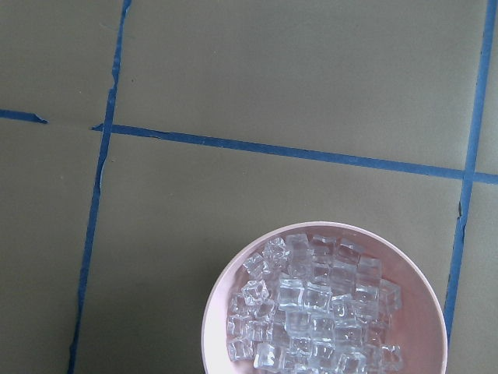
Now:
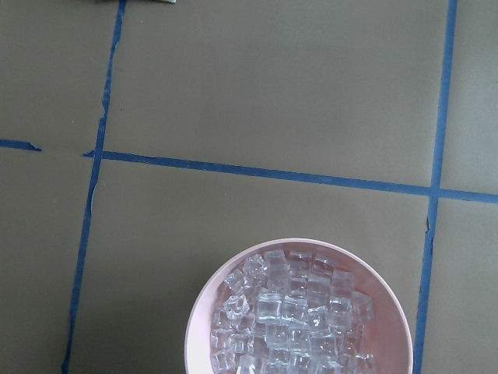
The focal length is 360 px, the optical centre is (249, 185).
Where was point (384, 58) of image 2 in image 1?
[419, 28]
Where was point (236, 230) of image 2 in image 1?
[254, 211]
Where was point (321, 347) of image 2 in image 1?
[346, 337]
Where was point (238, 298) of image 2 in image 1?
[257, 284]
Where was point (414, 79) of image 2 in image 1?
[451, 53]
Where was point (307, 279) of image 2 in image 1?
[332, 265]
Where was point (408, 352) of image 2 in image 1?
[443, 346]
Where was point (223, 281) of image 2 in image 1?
[242, 265]
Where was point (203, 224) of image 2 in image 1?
[219, 204]
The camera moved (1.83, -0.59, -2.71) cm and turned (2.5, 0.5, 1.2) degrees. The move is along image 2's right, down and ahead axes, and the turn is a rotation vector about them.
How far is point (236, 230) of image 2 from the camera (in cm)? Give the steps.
Match in image 1: (254, 211)
Lens distortion: small
Corrected for the turn = (254, 211) rotated by (-2.5, -0.5, -1.2) degrees = (252, 227)
Parallax in x = 252 - 236 = 16 px
Pixels from centre = 252 - 249 = 3 px
Depth = (focal length * move right - pixels from centre * move ahead) / parallax = (360 * 1.83 - 3 * (-2.71)) / 16 = (658.8 - (-8.13)) / 16 = 666.93 / 16 = 41.7 cm
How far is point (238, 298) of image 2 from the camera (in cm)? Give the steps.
Match in image 1: (257, 284)
Lens distortion: small
Corrected for the turn = (257, 284) rotated by (-2.5, -0.5, -1.2) degrees = (256, 301)
Parallax in x = 256 - 238 = 18 px
Pixels from centre = 256 - 249 = 7 px
Depth = (focal length * move right - pixels from centre * move ahead) / parallax = (360 * 1.83 - 7 * (-2.71)) / 18 = (658.8 - (-18.97)) / 18 = 677.77 / 18 = 37.7 cm
